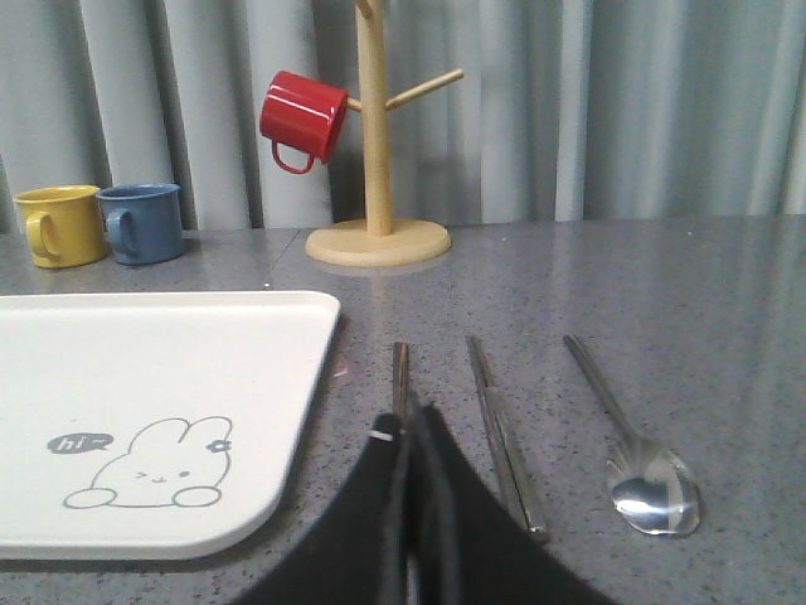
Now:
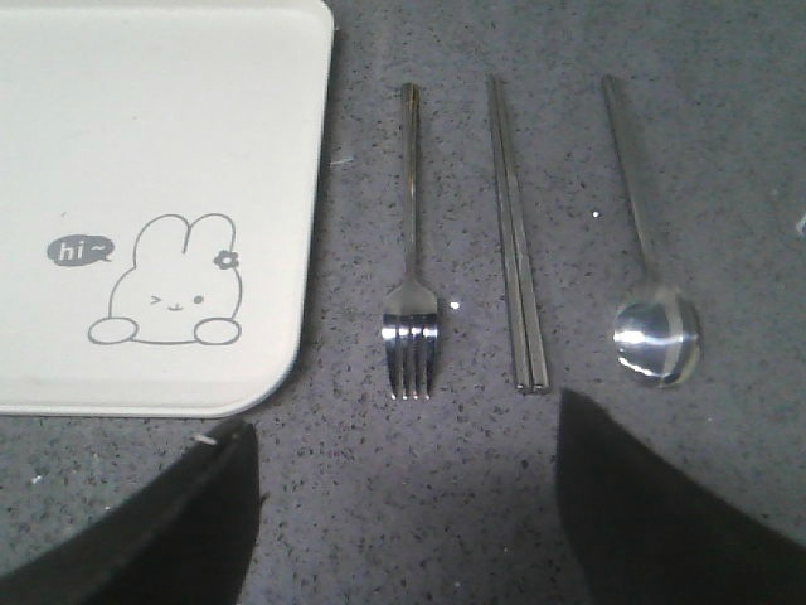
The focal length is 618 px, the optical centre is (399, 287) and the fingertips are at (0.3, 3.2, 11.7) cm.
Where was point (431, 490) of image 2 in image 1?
out of view
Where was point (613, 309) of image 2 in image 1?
[605, 476]
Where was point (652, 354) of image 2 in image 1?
[654, 509]
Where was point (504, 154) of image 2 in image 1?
[484, 375]
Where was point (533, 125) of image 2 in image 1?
[508, 362]
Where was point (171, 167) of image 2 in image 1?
[183, 390]
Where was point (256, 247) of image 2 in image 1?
[249, 437]
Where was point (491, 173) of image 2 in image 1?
[474, 389]
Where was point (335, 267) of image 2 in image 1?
[325, 451]
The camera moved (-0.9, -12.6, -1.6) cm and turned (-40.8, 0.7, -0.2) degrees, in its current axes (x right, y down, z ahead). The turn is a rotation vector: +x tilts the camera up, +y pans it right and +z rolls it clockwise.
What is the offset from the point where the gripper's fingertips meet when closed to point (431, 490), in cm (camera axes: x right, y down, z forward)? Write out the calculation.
Match in image 1: out of view, so can't triangulate
Depth by eye ≈ 24.4 cm
Right of the camera = (x - centre x) × depth / focal length = (431 - 399) × 24.4 / 618 = 1.3 cm
Down from the camera = (y - centre y) × depth / focal length = (490 - 287) × 24.4 / 618 = 8.0 cm
Offset = (right, down, depth) - fingertips = (1.3, 8.0, 24.4) - (0.3, 3.2, 11.7) = (1.0, 4.8, 12.7) cm
Between the fingers? no
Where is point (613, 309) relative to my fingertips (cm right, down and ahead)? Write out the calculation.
Match in image 1: (605, 476)
Lens distortion: small
Without the rotation = (605, 476) rotated by (40.8, -0.7, 0.2) degrees = (605, 15)
Parallax in y = 15 - 309 = -294 px
Pixels from centre = 15 - 287 = -272 px
Depth = (focal length × move down - pixels from centre × move ahead) / parallax = (618 × (-12.6) - (-272) × (-1.6)) / (-294) = (-7786.8 - 435.2) / (-294) = -8222 / (-294) = 28.0 cm
Right of the camera = (x - centre x) × depth / focal length = (613 - 399) × 28.0 / 618 = 9.7 cm
Down from the camera = (y - centre y) × depth / focal length = (309 - 287) × 28.0 / 618 = 1.0 cm
Offset = (right, down, depth) - fingertips = (9.7, 1.0, 28.0) - (0.3, 3.2, 11.7) = (9.4, -2.2, 16.3) cm
Between the fingers? no
